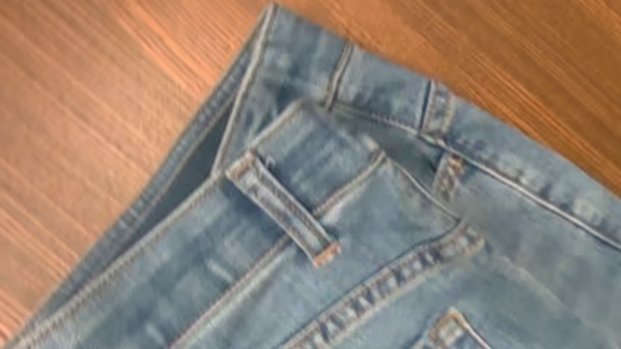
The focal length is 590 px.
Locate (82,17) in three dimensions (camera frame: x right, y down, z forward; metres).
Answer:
(-0.099, -0.069, 0.269)

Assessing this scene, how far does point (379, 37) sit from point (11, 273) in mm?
190

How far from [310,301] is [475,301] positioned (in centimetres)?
7.8

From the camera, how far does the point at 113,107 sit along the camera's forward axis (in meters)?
0.264

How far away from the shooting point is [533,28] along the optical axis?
0.294 metres

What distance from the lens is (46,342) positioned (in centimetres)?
24.8

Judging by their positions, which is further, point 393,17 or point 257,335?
point 393,17

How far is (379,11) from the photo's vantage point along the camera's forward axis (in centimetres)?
28.5

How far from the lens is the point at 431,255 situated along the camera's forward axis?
0.270 m

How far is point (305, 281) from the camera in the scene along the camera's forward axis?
0.262m

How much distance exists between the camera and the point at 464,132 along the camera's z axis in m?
0.279

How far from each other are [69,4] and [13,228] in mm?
99

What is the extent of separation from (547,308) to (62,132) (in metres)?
0.234

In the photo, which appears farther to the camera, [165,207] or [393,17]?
[393,17]

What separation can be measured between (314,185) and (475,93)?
94mm

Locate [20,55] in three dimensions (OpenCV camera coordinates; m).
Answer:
(-0.122, -0.051, 0.263)

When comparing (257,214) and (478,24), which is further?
(478,24)

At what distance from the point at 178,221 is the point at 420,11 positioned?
15.3 cm

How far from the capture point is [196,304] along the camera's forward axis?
10.07 inches

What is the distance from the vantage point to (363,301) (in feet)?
0.864

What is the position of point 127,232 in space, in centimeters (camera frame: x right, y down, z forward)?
(-7.6, 2.4, 25.7)
